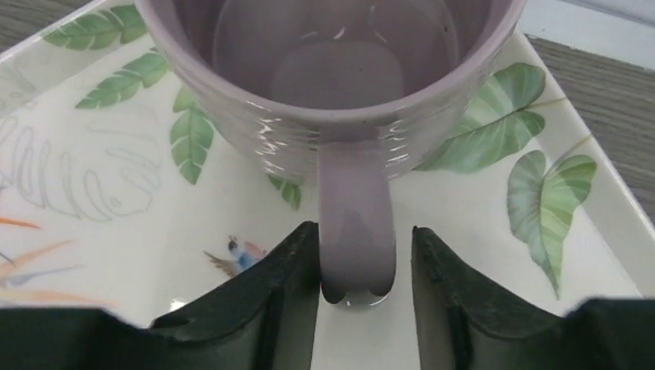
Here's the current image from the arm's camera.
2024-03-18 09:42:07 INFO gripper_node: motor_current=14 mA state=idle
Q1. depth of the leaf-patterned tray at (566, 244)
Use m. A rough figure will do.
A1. 0.18

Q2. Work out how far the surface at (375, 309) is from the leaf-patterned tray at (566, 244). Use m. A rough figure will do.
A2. 0.08

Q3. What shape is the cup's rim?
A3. Round

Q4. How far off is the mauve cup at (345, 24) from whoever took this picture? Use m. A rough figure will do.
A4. 0.18

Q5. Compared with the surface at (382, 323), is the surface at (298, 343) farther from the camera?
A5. no

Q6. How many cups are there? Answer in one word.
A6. One

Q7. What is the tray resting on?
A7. The tray is on a grey wood-grain surface.

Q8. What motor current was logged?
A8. The logged motor current was 14 mA.

